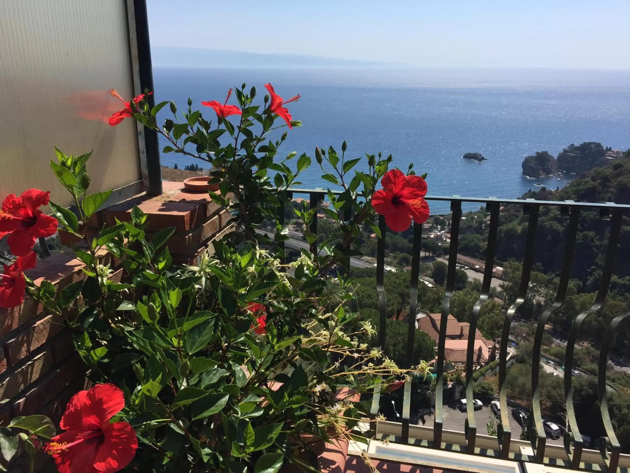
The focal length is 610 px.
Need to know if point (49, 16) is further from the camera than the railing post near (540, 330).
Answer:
nope
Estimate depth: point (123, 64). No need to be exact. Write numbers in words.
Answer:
six feet
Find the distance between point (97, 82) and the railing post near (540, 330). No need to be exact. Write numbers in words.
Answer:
six feet
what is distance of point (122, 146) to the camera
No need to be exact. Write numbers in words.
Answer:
seven feet
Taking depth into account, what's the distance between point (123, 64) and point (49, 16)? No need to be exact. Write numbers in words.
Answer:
one foot
